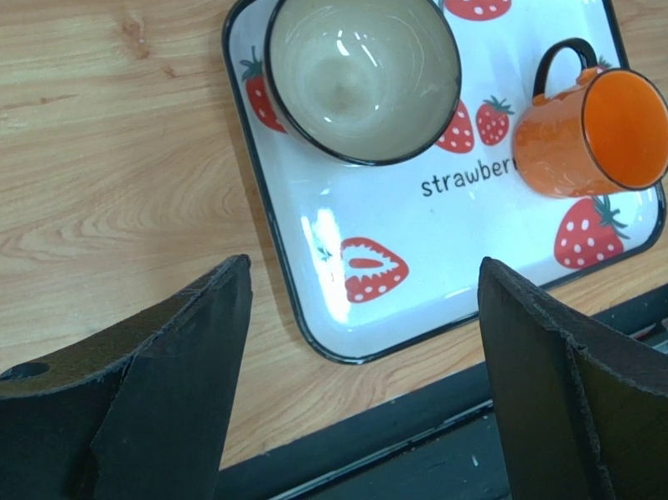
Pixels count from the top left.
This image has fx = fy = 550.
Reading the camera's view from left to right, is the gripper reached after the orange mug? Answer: no
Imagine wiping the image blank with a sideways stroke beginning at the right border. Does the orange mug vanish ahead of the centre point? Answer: yes
